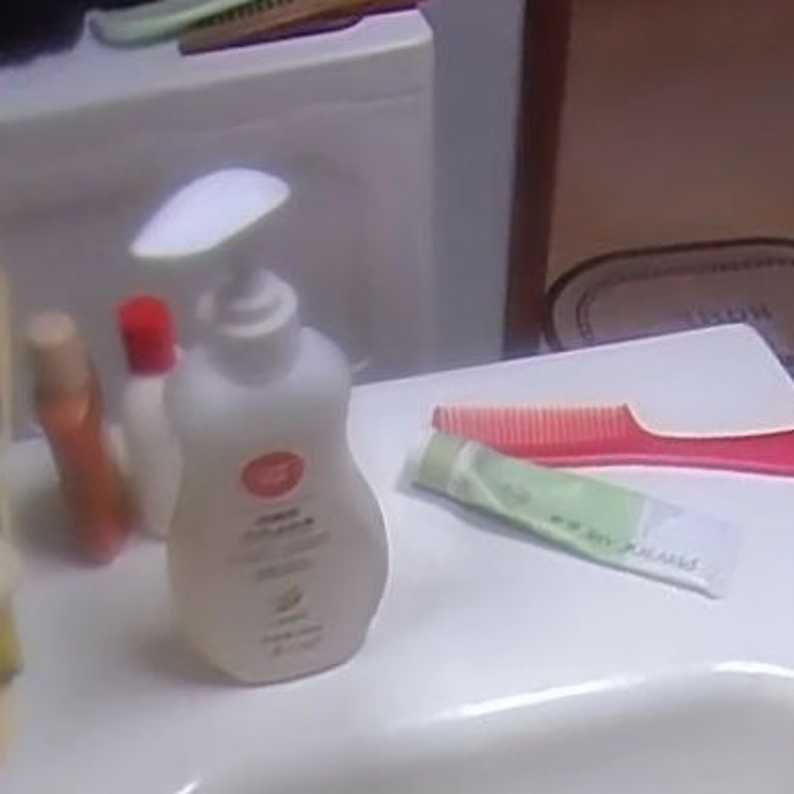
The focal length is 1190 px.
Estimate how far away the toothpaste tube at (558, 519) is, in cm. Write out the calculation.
Opposite edges: (412, 458), (734, 566)
Actual span ≈ 17.2 cm
Span in pixels = √((734 − 412)² + (566 − 458)²) = 340 px
Distance = focal length × actual span ÷ span in pixels = 1190 × 17.2 ÷ 340 = 60.2 cm
